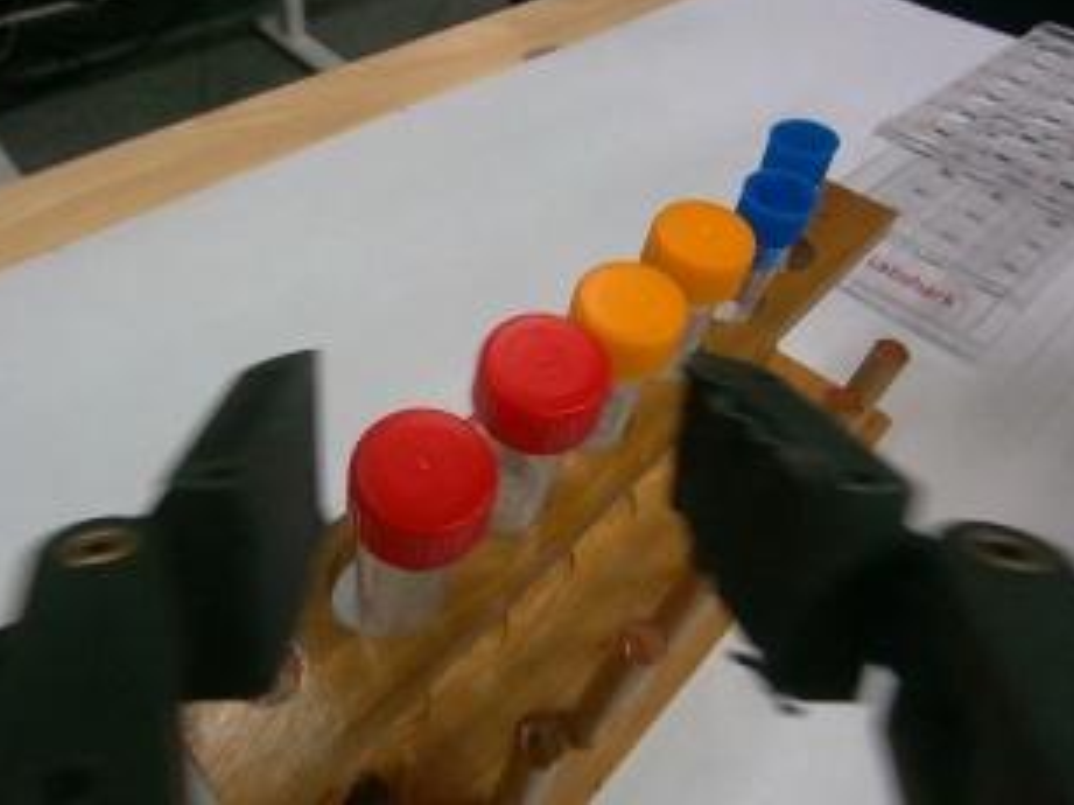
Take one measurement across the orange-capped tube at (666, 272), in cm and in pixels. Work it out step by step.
Physical size ≈ 1.8 cm
Edges: (640, 254), (716, 305)
Size in pixels = √((716 - 640)² + (305 - 254)²) = 92 px
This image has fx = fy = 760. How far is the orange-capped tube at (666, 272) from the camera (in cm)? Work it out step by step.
Distance from the camera = focal length × physical size / size in pixels = 760 × 1.8 / 92 = 14.9 cm
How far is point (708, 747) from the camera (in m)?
0.206
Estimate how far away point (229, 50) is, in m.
1.822
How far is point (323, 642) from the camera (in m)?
0.134
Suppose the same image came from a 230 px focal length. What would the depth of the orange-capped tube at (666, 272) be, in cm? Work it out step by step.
Distance from the camera = focal length × physical size / size in pixels = 230 × 1.8 / 92 = 4.5 cm
